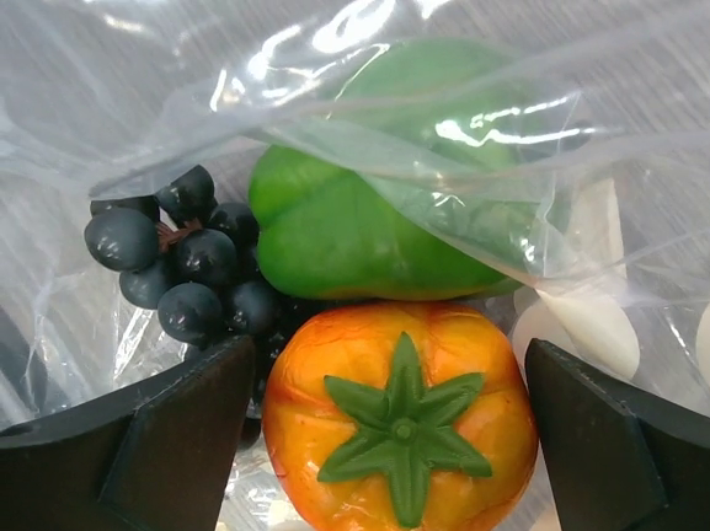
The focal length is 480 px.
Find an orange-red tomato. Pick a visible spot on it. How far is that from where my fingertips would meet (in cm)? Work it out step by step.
Where the fingertips would meet: at (386, 352), depth: about 14.9 cm
Orange-red tomato: at (357, 343), depth: about 12.3 cm
Ahead = object depth - fingertip depth = 12.3 - 14.9 = -2.6 cm
Right of the fingertips: about -0.7 cm
Down from the fingertips: about -0.5 cm
Total distance = sqrt(ahead^2 + right^2 + down^2) = sqrt((-2.6)^2 + (-0.7)^2 + (-0.5)^2) = 2.7 cm
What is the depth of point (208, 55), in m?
0.19
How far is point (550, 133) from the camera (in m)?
0.17
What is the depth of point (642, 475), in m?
0.08
